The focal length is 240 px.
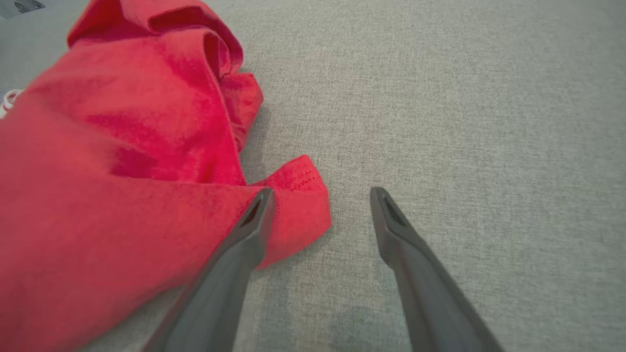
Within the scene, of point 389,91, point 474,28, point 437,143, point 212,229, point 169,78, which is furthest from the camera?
point 474,28

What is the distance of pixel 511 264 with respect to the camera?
0.112m

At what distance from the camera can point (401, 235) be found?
8.1 centimetres

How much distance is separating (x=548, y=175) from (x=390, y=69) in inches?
4.54

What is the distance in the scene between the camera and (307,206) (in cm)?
11.8

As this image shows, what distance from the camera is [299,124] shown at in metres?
0.157

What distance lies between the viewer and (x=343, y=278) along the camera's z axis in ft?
0.383

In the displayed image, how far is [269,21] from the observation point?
218 mm

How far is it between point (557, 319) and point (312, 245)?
0.116m

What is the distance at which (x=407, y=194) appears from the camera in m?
0.131

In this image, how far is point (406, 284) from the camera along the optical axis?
71mm

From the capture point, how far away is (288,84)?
175mm

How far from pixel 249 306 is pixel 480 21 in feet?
0.880

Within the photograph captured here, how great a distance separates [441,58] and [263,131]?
139mm

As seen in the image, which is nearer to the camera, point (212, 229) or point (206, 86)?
point (212, 229)

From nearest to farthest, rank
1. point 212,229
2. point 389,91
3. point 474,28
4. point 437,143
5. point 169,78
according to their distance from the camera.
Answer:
point 212,229 < point 169,78 < point 437,143 < point 389,91 < point 474,28

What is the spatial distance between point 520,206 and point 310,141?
0.120 meters

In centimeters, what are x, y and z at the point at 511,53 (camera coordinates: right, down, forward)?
(14.7, -9.0, 17.2)

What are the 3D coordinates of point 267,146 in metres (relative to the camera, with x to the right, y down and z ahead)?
(-0.029, -0.018, 0.152)

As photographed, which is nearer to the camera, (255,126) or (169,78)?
(169,78)

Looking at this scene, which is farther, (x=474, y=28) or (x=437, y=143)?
(x=474, y=28)

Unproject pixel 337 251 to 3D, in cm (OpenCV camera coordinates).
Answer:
(1.2, 3.8, 12.2)
